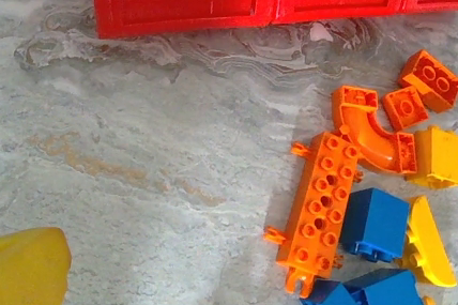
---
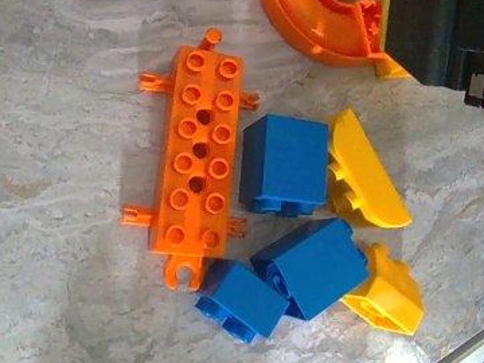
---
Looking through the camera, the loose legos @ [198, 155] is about 245 mm away.
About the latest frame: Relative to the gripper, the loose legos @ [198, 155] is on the left.
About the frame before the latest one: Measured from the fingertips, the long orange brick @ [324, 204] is 206 mm away.
